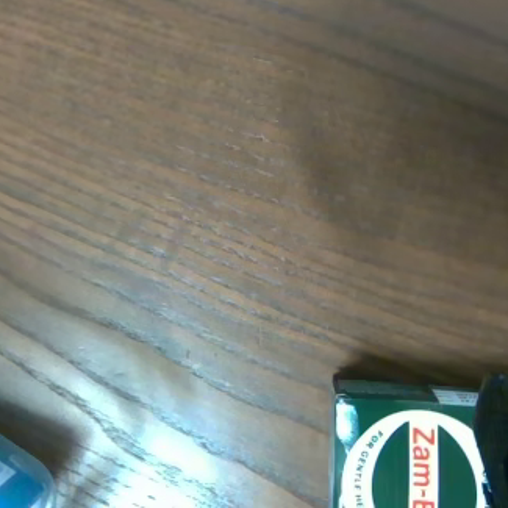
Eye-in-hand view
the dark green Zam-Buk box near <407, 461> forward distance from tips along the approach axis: 0.057 m
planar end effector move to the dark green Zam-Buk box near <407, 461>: Right by 0.065 m / down by 0.081 m
